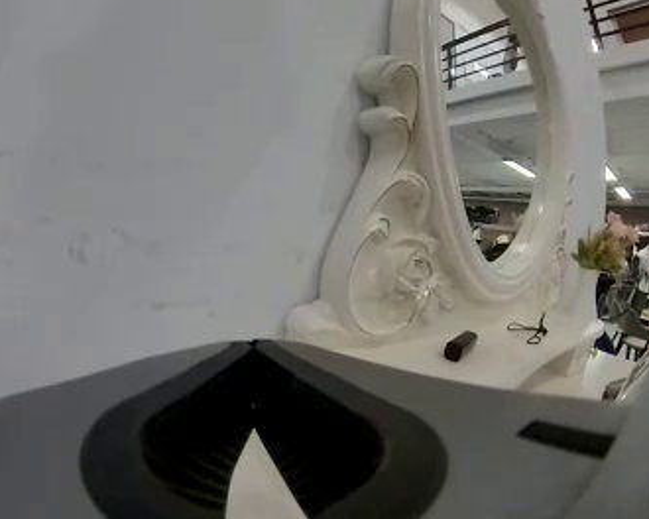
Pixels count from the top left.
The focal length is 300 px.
[INFO] the spot at pixel <193, 56> depth from viewpoint (cm): 22
[INFO] 3D dist the spot at pixel <238, 223> to the spot at pixel <20, 138> (cm): 22
[INFO] the spot at pixel <364, 321> vs the spot at pixel <268, 77> farther: spot at pixel <364, 321>
[INFO] depth at the spot at pixel <238, 223> (cm): 28
